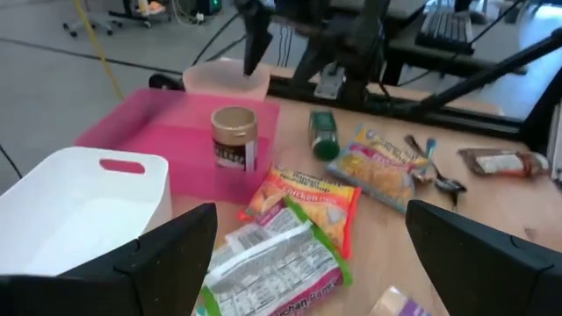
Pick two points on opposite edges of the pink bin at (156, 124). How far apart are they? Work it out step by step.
True size ≈ 26.3 cm
Edge pixels: (88, 130), (270, 155)
Apparent size = √((270 - 88)² + (155 - 130)²) = 184 px
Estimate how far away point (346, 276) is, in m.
0.298
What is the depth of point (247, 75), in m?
0.384
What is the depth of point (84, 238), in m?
0.328
